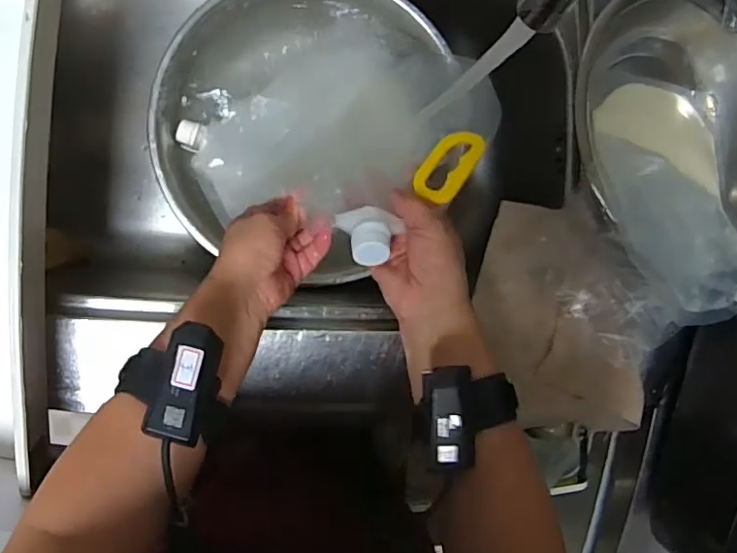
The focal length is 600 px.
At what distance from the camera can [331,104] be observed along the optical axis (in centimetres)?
57.5

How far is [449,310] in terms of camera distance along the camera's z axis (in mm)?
437

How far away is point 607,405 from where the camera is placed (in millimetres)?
544

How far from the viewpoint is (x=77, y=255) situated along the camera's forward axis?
25.59 inches

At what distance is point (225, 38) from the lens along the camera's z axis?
567 mm

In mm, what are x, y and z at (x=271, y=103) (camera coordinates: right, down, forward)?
(-92, -168, 560)

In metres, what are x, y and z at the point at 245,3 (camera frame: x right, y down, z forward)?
(-0.116, -0.271, 0.541)

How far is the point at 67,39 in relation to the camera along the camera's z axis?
1.987ft

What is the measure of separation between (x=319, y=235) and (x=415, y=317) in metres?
0.106

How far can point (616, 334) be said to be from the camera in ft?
1.733

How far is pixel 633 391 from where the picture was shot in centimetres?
54.1

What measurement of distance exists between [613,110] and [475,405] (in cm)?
30.3

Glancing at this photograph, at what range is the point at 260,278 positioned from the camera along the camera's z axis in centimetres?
42.7

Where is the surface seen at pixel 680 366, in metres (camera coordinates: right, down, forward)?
(0.321, 0.096, 0.548)
